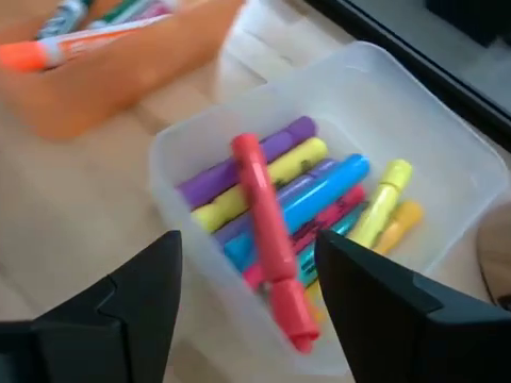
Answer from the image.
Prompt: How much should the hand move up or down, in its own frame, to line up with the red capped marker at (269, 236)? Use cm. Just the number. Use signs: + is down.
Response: 2.5

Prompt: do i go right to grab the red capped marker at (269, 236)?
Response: yes

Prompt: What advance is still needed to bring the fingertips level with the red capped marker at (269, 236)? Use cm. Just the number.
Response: 5.5

